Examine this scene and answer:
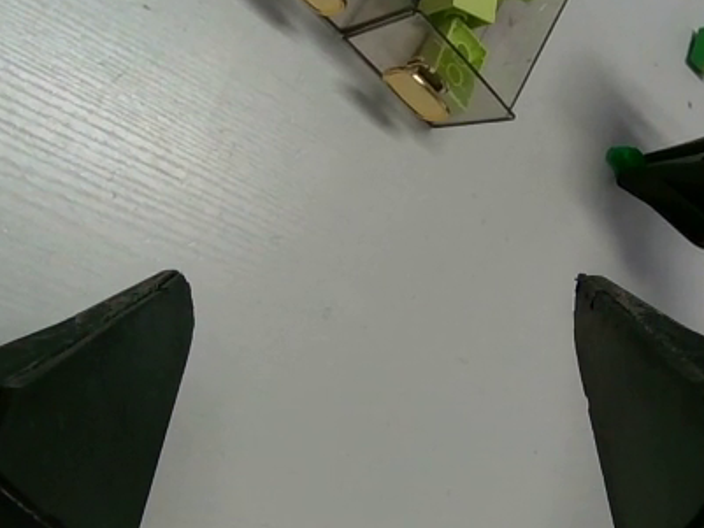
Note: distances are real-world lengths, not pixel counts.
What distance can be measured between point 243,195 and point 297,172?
0.105 feet

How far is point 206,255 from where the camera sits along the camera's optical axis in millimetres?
333

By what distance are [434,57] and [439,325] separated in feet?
0.529

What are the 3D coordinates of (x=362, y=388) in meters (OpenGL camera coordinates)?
(0.007, -0.068, -0.386)

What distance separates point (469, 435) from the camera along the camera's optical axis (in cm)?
43.2

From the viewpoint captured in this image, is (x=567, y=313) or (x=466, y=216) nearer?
(x=466, y=216)

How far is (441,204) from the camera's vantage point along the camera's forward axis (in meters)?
0.408

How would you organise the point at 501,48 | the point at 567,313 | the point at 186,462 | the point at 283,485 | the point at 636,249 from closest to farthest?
the point at 186,462, the point at 283,485, the point at 501,48, the point at 567,313, the point at 636,249

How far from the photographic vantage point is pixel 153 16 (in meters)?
0.311

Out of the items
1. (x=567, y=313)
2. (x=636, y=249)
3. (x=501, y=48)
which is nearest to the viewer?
(x=501, y=48)

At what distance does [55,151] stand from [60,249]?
41mm

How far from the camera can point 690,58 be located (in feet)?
1.772

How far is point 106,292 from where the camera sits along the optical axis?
0.310 metres

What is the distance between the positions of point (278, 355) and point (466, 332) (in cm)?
12.7

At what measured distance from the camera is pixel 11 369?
96 millimetres

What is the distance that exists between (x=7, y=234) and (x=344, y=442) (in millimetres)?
198

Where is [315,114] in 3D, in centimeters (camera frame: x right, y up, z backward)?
(-1.9, 7.8, -35.8)

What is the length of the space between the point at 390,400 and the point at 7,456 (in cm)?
32.1

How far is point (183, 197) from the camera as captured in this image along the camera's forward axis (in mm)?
325

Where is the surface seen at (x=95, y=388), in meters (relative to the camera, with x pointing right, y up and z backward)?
(-0.039, -0.019, -0.110)

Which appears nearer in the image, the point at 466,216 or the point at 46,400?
the point at 46,400

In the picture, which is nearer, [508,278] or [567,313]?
[508,278]

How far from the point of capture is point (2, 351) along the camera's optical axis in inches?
4.07
